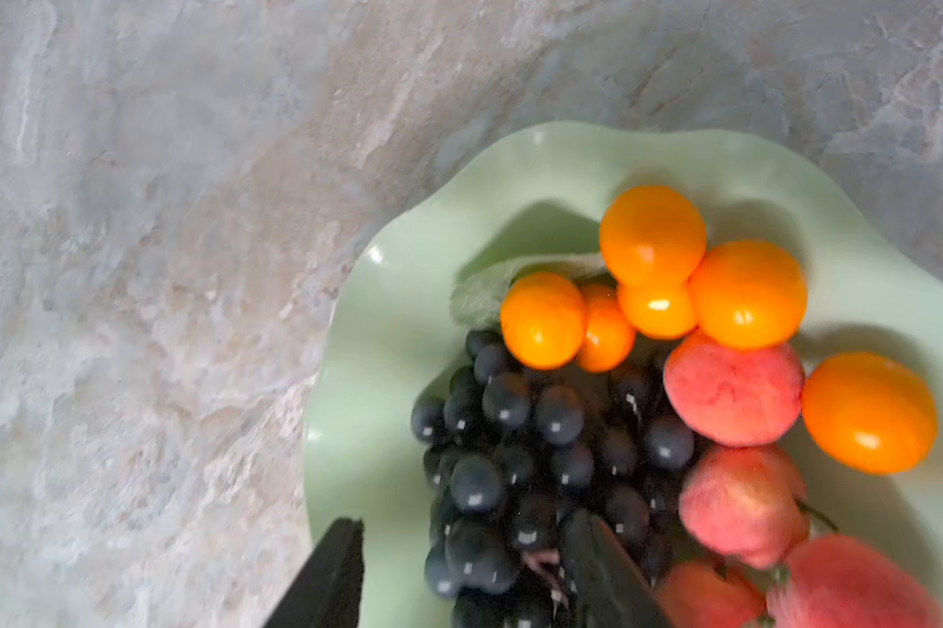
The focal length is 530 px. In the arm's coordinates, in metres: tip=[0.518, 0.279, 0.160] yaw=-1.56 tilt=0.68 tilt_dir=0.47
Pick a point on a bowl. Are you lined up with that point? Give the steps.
Bowl: pixel (389, 305)
Spot straight below the gripper: (550, 436)
Error right in the picture: about -0.064 m
Error up in the picture: about 0.044 m
Picture right, in the arm's axes = (cos(yaw), sin(yaw)) = (cos(-1.56), sin(-1.56)) = (0.011, -1.000)
Picture up, in the arm's axes = (-sin(yaw), cos(yaw)) = (1.000, 0.011)
Move = error right * picture right + error up * picture up = -0.064 * (0.011, -1.000) + 0.044 * (1.000, 0.011) = (0.043, 0.064) m
New position = tip + move = (0.518, 0.279) + (0.043, 0.064) = (0.561, 0.343) m
Length of the move = sqrt(0.043^2 + 0.064^2) = 0.077 m
Lined up (within 0.02 m)? 0.077 >= 0.02, so no
